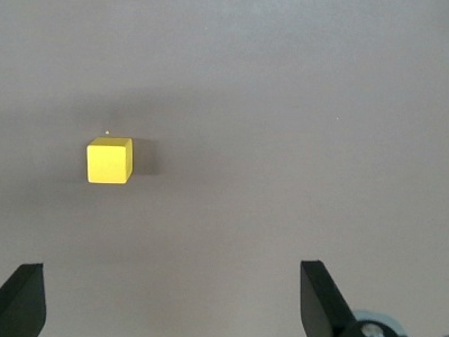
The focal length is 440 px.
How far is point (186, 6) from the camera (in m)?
0.560
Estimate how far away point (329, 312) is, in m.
0.119
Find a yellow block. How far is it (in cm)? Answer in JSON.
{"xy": [110, 155], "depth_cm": 54.0}
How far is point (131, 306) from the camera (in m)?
0.632
